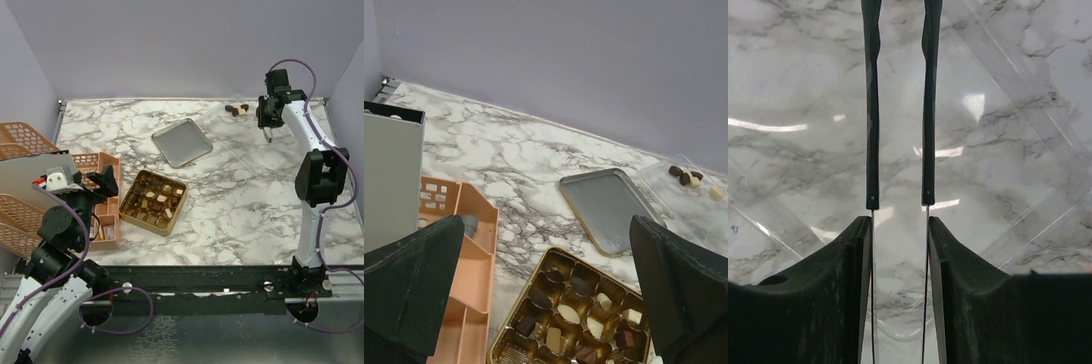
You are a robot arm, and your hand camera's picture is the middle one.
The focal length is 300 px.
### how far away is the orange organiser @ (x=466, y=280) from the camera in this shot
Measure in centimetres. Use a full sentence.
The orange organiser @ (x=466, y=280) has a depth from the camera of 39.8 centimetres.

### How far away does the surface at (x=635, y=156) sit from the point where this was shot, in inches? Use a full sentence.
The camera sees the surface at (x=635, y=156) at a depth of 30.2 inches.

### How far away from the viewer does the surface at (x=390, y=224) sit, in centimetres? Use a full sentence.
In this image, the depth of the surface at (x=390, y=224) is roughly 19.8 centimetres.

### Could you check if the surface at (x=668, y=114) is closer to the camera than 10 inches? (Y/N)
N.

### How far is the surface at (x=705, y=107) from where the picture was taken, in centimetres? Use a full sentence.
The surface at (x=705, y=107) lies at roughly 71.2 centimetres from the camera.

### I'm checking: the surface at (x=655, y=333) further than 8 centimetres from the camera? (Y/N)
Y.

